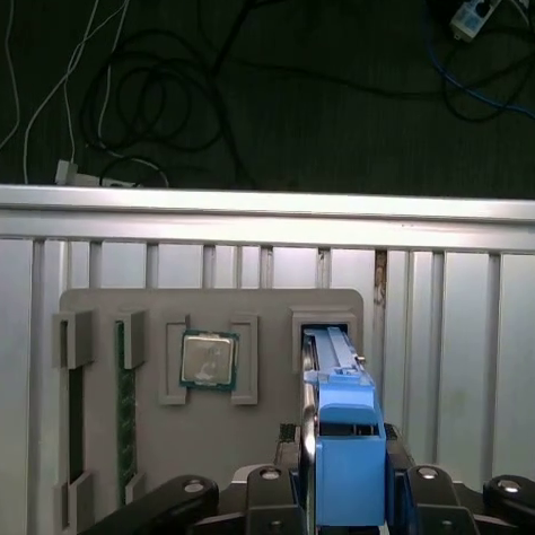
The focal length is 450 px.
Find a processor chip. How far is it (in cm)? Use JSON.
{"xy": [208, 359], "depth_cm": 29.1}
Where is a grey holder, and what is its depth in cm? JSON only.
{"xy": [255, 445], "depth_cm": 30.3}
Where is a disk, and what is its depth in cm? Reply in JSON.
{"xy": [334, 366], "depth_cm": 17.5}
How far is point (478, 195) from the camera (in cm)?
115.6
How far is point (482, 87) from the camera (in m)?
1.151
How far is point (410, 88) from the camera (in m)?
1.150
